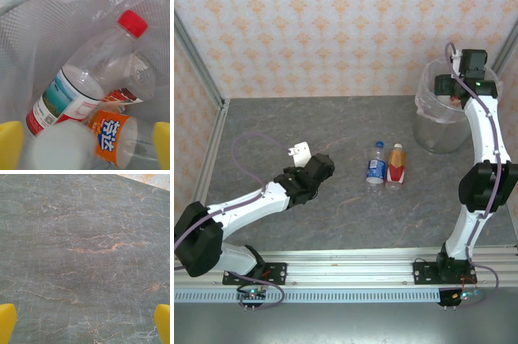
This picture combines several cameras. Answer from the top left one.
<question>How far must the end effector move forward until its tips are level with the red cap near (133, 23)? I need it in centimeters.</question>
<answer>10.8 centimeters.</answer>
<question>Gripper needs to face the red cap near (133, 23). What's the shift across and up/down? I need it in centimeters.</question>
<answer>Right 4.8 centimeters; up 3.8 centimeters.</answer>
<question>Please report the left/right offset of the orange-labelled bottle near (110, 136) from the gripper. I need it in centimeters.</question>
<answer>Right 2.9 centimeters.</answer>
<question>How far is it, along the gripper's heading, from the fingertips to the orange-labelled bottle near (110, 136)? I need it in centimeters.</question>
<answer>8.5 centimeters.</answer>
